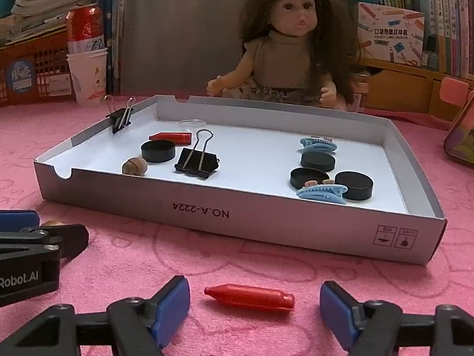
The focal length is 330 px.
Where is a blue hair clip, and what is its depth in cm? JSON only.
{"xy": [329, 192], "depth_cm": 24.7}
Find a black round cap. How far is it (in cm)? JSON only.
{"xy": [156, 150], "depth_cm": 29.8}
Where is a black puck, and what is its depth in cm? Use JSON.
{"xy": [358, 184], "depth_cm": 26.3}
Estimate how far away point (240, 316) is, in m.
0.16
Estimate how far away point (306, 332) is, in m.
0.15
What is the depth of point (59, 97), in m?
0.56
